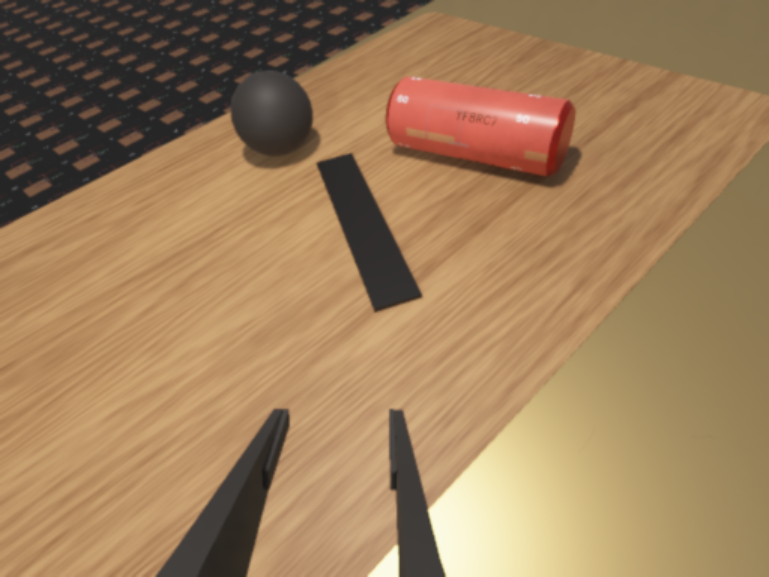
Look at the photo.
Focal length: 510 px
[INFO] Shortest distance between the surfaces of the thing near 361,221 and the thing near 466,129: 3.3 centimeters
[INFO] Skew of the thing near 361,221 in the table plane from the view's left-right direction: 73°
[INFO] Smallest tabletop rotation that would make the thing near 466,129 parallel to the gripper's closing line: 29°
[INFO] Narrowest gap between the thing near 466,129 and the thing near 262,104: 6.3 centimeters
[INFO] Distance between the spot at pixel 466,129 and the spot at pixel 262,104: 15.6 centimeters
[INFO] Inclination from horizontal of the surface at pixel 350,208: 0°
